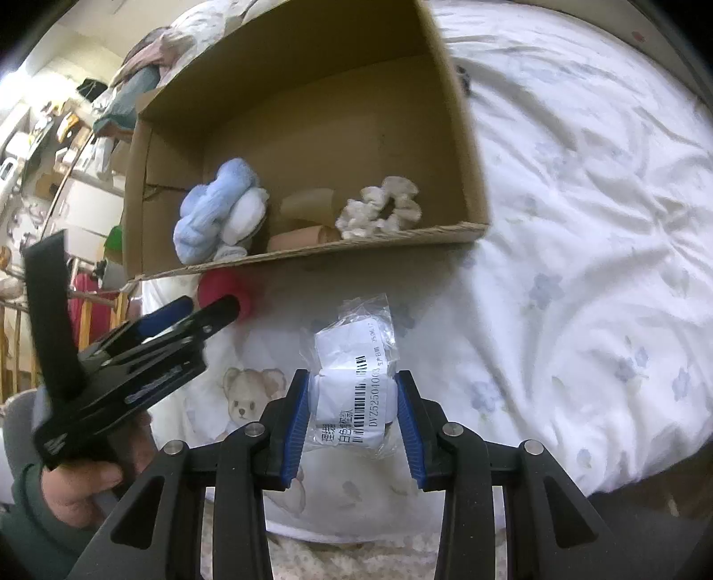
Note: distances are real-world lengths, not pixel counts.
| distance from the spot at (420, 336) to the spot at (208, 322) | 5.4 inches |
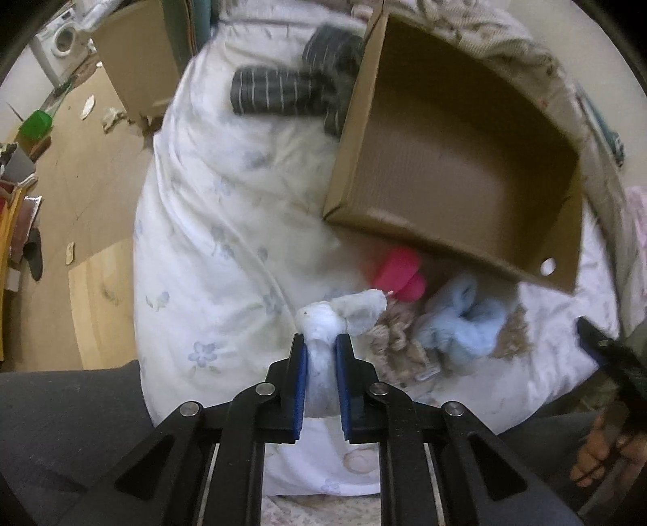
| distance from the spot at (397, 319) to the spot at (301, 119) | 9.3 inches |
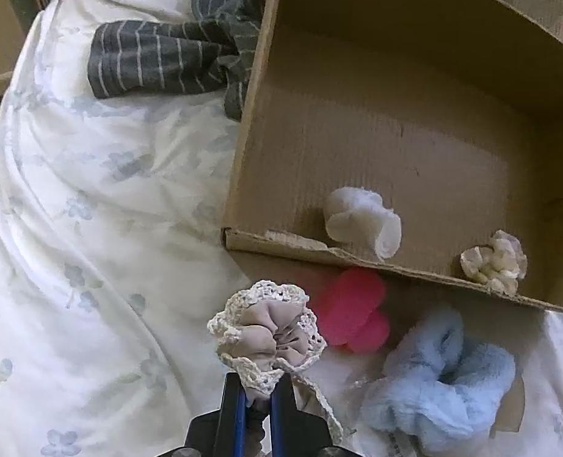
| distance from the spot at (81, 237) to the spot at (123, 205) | 1.3 inches |
